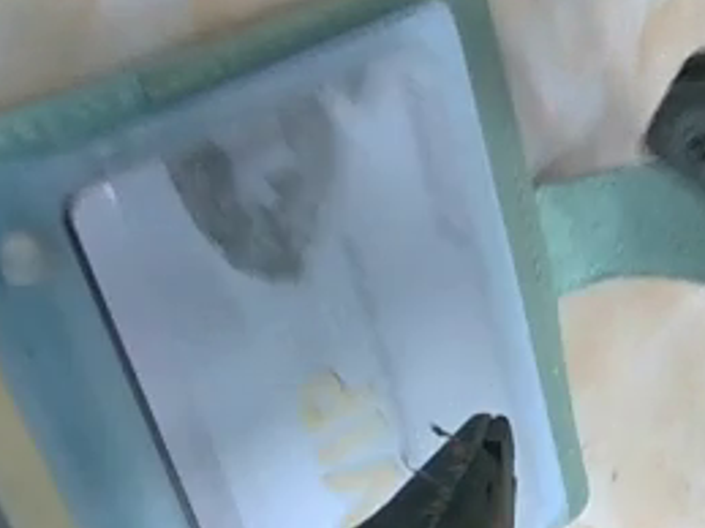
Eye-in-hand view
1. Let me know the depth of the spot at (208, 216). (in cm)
16.6 cm.
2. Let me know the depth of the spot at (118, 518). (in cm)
16.5 cm.
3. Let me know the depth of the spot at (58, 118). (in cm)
15.2 cm.
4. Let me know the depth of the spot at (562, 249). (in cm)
20.9 cm.
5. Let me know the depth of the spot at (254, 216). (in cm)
17.0 cm.
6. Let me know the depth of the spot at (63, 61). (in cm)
15.1 cm.
